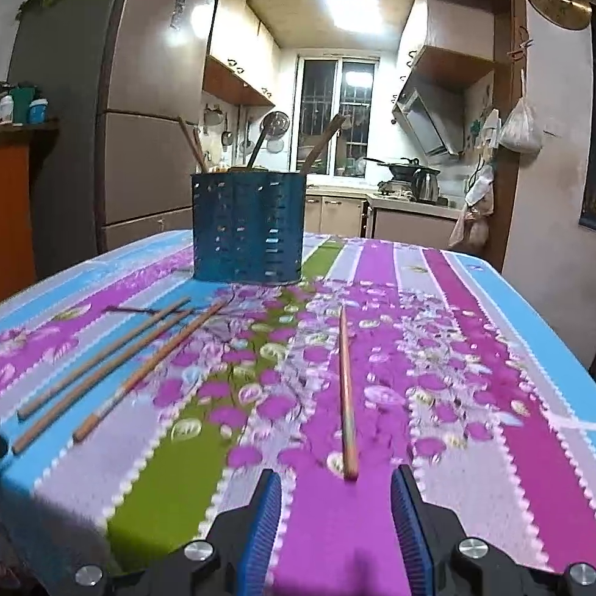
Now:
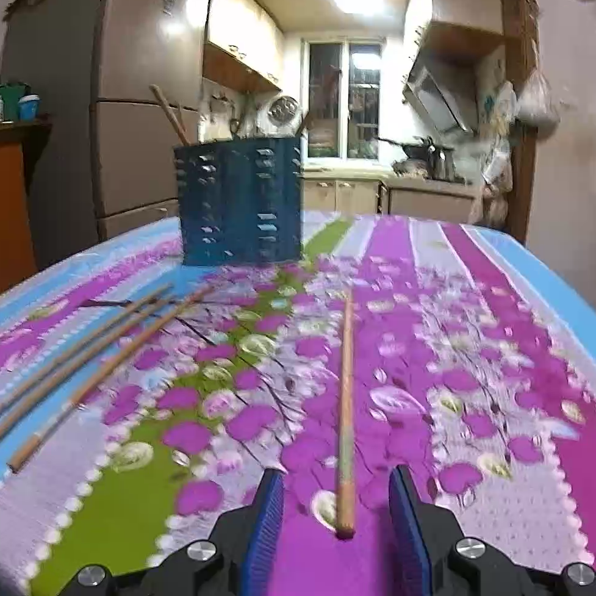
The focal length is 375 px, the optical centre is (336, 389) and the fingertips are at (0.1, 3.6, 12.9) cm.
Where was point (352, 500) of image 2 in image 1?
[355, 456]
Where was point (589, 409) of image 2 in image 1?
[534, 406]
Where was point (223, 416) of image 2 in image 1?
[254, 402]
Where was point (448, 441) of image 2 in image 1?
[421, 423]
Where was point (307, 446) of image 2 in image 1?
[320, 424]
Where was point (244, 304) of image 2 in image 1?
[256, 318]
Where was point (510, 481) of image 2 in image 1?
[467, 452]
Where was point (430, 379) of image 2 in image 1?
[409, 381]
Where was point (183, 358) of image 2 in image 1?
[213, 358]
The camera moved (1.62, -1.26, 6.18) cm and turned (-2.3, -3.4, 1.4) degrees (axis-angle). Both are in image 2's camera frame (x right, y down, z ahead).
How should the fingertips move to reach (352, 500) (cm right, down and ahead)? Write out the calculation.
Match in image 1: (355, 456)
Lens distortion: small
Without the rotation = (355, 456) rotated by (2.3, 3.4, -1.4) degrees = (379, 440)
Parallax in y = 440 − 500 = -60 px
Pixels from centre = 440 − 389 = 51 px
Depth = (focal length × move down − pixels from centre × move ahead) ÷ parallax = (375 × (-1.26) − 51 × 6.18) ÷ (-60) = (-472.5 − 315.18) ÷ (-60) = -787.68 ÷ (-60) = 13.1 cm
Right of the camera = (x − centre x) × depth ÷ focal length = (352 − 336) × 13.1 ÷ 375 = 0.6 cm
Down from the camera = (y − centre y) × depth ÷ focal length = (500 − 389) × 13.1 ÷ 375 = 3.9 cm
From the fingertips = (right, down, depth) − fingertips = (0.6, 3.9, 13.1) − (0.1, 3.6, 12.9) = (0.5, 0.3, 0.2) cm
If I closed now, would that point be between the fingertips? yes
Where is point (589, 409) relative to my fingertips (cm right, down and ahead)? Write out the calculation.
Match in image 1: (534, 406)
Lens distortion: too large to triangulate
Depth ≈ 18.1 cm
Right of the camera ≈ 14.6 cm
Down from the camera ≈ 1.1 cm
From the fingertips = (right, down, depth) − fingertips = (14.6, 1.1, 18.1) − (0.1, 3.6, 12.9) = (14.5, -2.5, 5.2) cm
If I closed now, would that point be between the fingertips? no
